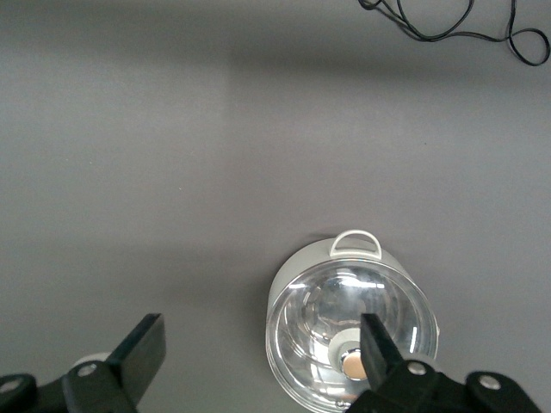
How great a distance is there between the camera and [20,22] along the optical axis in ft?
1.817

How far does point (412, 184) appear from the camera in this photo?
565 mm

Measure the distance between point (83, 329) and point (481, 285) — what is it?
0.729 metres

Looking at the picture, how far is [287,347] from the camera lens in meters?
0.524

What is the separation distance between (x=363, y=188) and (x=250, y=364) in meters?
0.383

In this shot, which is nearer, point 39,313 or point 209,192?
point 209,192

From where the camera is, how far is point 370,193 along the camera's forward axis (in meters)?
0.569

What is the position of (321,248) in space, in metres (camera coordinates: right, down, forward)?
(0.068, 0.063, 0.522)

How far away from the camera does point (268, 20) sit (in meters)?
0.540

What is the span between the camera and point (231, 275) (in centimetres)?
59.6

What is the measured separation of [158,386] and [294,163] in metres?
0.492

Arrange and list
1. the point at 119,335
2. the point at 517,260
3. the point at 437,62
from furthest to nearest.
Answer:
the point at 119,335, the point at 517,260, the point at 437,62

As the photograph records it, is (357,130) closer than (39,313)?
Yes

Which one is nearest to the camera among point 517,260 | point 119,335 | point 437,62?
point 437,62

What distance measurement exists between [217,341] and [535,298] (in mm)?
572

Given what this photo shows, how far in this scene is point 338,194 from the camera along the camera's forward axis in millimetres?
571

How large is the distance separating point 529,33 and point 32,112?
836 millimetres

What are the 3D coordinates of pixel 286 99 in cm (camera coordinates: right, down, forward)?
(1.4, -18.1, 55.5)

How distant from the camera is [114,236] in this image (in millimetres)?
595

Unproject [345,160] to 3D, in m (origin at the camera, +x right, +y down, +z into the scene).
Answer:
(0.114, -0.080, 0.563)

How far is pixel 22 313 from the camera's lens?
619 mm

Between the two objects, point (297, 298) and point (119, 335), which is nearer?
point (297, 298)

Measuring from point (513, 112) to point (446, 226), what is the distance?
21.6cm
